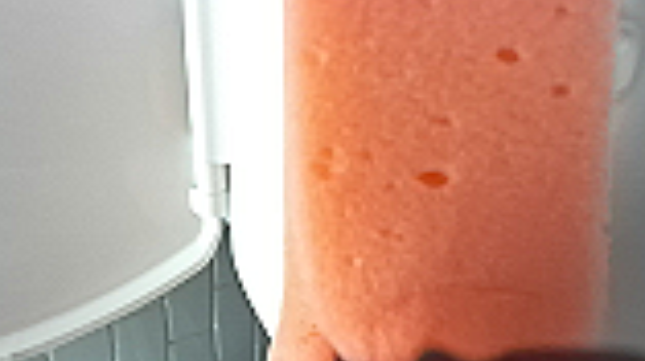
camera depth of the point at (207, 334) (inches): 25.6
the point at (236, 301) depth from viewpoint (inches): 26.1
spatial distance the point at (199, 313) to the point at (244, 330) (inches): 4.1
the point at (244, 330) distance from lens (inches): 27.1
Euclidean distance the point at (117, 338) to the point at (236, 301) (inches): 7.7
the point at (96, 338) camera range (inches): 21.5
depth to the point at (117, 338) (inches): 22.2
